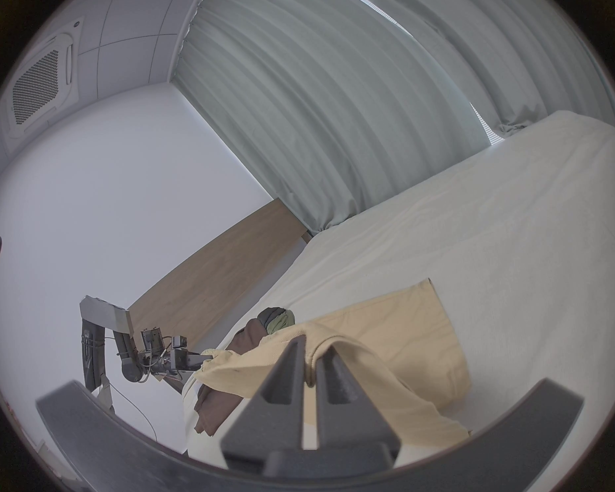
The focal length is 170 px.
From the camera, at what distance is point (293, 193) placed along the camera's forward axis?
140.7 centimetres

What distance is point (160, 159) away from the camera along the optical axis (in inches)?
38.75

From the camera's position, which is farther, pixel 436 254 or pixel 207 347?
pixel 207 347

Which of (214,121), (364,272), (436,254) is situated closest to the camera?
(436,254)

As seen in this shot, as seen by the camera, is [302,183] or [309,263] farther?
[302,183]

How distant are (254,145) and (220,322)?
133.4cm

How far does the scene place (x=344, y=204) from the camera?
1.20 meters

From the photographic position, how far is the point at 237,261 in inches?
42.22

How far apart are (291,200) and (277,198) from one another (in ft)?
0.41

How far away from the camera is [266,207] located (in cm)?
136.5

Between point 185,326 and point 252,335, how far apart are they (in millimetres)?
539

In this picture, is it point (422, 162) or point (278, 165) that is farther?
point (278, 165)

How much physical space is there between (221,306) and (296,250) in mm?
707

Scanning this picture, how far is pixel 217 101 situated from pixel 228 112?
193 millimetres

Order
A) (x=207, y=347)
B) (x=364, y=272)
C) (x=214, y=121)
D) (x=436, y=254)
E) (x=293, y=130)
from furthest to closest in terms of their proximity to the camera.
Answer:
(x=214, y=121)
(x=293, y=130)
(x=207, y=347)
(x=364, y=272)
(x=436, y=254)

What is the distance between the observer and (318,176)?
1.18m

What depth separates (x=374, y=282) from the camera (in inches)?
17.28

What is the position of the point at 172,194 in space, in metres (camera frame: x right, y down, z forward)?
(-0.950, -0.364, 0.984)

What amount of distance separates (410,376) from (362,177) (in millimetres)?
1082

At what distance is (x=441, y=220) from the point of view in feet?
1.41

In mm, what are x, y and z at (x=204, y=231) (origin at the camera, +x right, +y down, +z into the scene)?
(-703, -102, 1054)

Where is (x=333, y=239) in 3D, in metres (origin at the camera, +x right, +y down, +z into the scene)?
(0.159, -0.039, 1.045)

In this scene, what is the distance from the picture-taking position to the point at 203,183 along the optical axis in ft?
3.79
